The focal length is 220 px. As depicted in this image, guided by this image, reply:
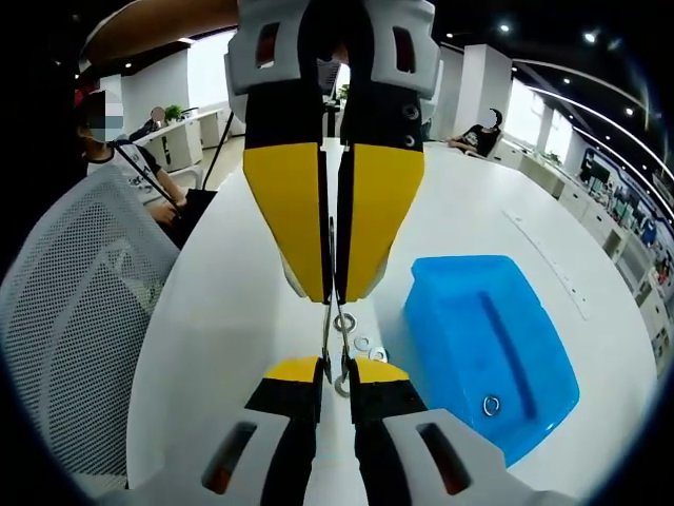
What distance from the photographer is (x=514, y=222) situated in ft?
1.14

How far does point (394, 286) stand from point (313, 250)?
0.560ft

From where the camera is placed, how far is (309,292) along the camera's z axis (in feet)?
0.22

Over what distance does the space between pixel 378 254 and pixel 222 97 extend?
191.50 inches

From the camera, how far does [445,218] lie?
32.7 cm

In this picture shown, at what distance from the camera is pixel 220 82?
9.345 feet

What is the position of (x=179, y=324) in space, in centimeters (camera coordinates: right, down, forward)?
(-15.0, 6.3, 16.4)

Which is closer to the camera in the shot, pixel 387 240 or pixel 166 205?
pixel 387 240

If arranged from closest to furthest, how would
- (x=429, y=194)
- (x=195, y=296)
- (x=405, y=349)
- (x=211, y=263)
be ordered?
(x=405, y=349)
(x=195, y=296)
(x=211, y=263)
(x=429, y=194)

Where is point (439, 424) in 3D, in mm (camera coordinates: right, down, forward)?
(31, 52, 50)

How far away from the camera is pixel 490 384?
134mm

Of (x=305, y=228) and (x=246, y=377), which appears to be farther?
(x=246, y=377)

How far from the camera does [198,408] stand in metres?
0.11

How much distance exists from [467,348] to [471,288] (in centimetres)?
6.6

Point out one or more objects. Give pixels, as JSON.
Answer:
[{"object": "tweezers", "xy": [329, 306]}]

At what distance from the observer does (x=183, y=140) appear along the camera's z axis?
2.30 m

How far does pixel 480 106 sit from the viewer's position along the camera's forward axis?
262.4 centimetres

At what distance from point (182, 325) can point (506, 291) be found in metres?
0.32
